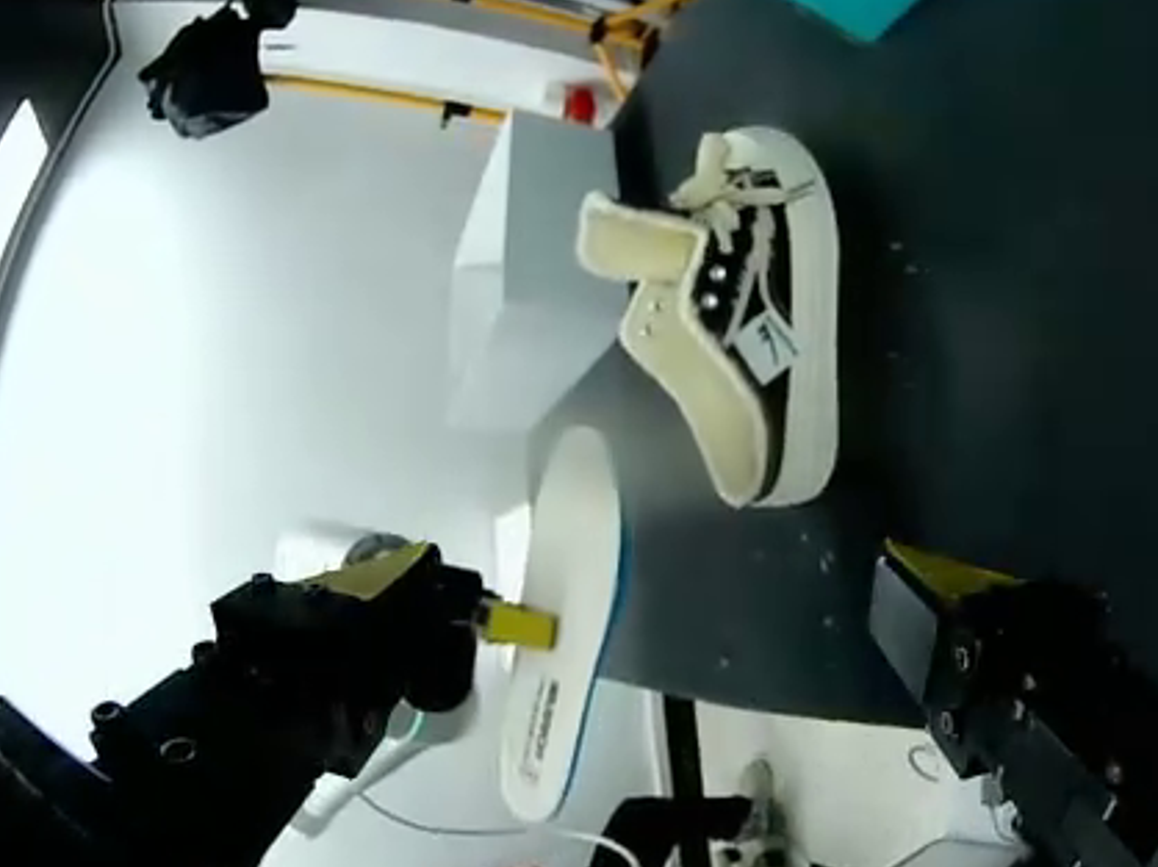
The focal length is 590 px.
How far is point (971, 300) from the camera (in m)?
0.27
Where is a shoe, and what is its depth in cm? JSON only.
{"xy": [729, 322], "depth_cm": 32.8}
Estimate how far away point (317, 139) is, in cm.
180.4
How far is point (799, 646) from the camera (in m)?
0.34
